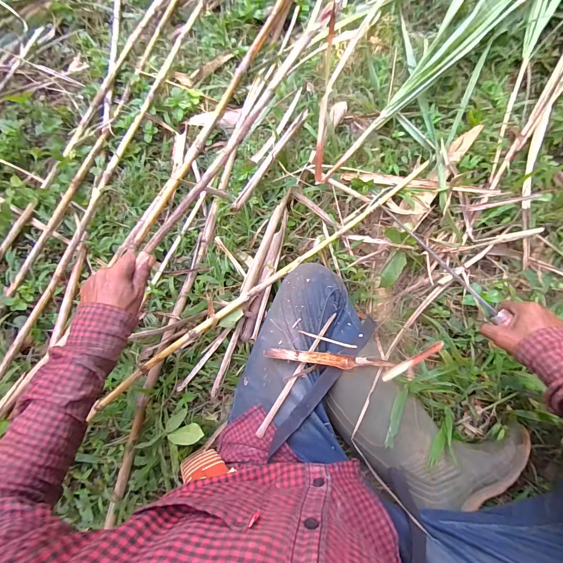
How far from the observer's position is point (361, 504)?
0.41 m

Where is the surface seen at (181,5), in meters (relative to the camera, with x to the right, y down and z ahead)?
(-0.266, -0.734, 0.855)

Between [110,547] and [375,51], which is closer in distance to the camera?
[110,547]

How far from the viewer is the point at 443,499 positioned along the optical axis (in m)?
0.51

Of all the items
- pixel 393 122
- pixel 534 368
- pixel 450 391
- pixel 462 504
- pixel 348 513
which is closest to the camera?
pixel 348 513

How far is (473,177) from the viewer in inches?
26.38

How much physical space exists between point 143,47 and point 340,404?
97.4 centimetres

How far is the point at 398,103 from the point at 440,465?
0.72m

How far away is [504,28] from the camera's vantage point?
0.74 m

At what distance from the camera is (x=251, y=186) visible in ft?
2.09

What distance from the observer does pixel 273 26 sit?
81.5 centimetres

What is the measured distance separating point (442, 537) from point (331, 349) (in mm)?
280

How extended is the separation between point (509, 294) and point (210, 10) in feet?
3.23

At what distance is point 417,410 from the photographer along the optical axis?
559 millimetres

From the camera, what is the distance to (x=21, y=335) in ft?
1.91

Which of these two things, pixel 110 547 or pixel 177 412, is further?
pixel 177 412

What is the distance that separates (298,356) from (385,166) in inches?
17.93

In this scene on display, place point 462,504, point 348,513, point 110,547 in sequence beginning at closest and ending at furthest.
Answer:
1. point 110,547
2. point 348,513
3. point 462,504

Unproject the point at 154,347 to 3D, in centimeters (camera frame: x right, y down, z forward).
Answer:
(-23.3, 12.1, 58.9)

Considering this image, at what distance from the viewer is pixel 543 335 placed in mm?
385

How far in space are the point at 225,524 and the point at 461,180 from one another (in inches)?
27.42

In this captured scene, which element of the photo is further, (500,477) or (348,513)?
(500,477)

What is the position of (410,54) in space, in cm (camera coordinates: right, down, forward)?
(30.9, -54.6, 77.4)
